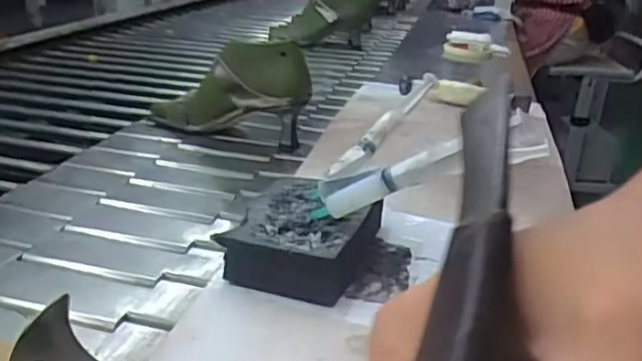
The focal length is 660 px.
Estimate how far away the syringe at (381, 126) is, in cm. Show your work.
Edges: (333, 178), (435, 76)
True size: about 11.3 cm
Size in the image = sqrt((435 - 333)^2 + (178 - 76)^2) = 144 px
Distance = focal length * true size / size in the image = 660 * 11.3 / 144 = 51.8 cm
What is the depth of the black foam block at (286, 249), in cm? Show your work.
Edges: (211, 235), (359, 271)
True size: about 10.6 cm
Size in the image = sqrt((359 - 211)^2 + (271 - 235)^2) = 152 px
Distance = focal length * true size / size in the image = 660 * 10.6 / 152 = 46.0 cm
